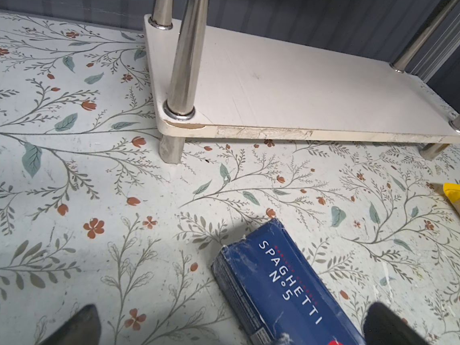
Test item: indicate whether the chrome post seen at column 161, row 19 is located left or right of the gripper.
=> Left, as far as I can tell.
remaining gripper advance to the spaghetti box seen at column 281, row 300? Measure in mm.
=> Roughly 74 mm.
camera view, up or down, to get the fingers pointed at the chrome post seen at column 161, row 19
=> Needs to go up.
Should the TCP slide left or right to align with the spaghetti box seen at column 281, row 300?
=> Right, no doubt.
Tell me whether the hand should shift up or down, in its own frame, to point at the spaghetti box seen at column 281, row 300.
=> Move down.
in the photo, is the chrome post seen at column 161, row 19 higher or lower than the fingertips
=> The chrome post seen at column 161, row 19 is higher in the photo.
